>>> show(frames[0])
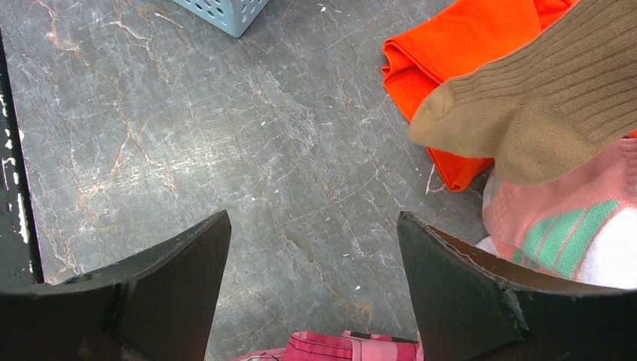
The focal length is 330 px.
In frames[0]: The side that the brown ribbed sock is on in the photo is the right.
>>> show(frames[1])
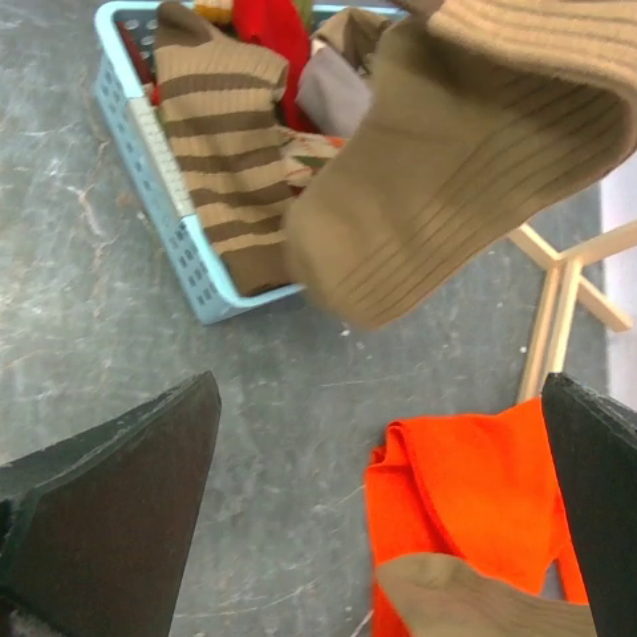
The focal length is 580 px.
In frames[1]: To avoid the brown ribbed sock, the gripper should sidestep right.
